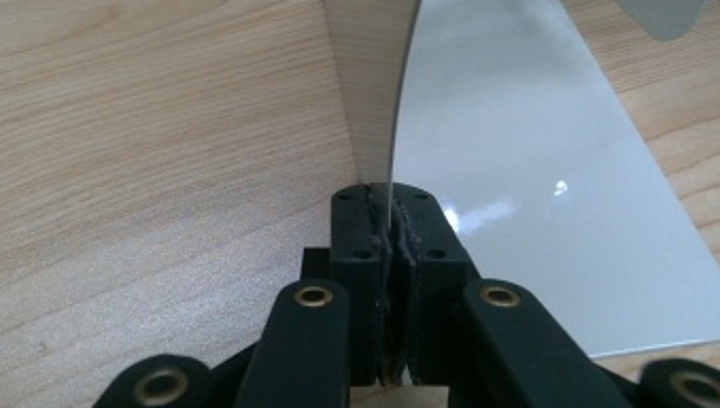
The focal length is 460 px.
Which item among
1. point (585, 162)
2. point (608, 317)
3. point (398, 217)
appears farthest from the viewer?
point (585, 162)

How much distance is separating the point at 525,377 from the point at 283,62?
123 millimetres

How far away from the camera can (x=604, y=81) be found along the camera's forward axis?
0.15 meters

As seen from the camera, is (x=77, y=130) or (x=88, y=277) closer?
(x=88, y=277)

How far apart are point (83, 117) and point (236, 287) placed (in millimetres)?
73

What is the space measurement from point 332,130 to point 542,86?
70 mm

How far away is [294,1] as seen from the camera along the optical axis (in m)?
0.17

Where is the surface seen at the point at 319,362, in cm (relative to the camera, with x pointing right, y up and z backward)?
(-0.5, -2.0, -5.7)

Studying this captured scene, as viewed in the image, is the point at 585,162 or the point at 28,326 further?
the point at 585,162

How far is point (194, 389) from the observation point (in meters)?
0.06

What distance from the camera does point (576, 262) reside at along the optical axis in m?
0.12

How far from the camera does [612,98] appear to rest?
0.15m

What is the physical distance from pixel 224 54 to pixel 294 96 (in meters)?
0.03

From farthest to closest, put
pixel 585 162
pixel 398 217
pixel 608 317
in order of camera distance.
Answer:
pixel 585 162 → pixel 608 317 → pixel 398 217

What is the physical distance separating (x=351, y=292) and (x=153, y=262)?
0.197 feet

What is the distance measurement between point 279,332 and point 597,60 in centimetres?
14.8

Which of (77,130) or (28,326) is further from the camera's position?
(77,130)

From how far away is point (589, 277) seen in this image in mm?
117

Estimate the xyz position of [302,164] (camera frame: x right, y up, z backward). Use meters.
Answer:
(-0.016, 0.011, -0.128)

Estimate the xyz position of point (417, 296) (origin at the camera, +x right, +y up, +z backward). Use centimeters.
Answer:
(0.9, -1.5, -7.6)

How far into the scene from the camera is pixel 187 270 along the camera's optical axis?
4.33 inches

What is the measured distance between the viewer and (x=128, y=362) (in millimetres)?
98

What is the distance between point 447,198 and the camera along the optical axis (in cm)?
12.6
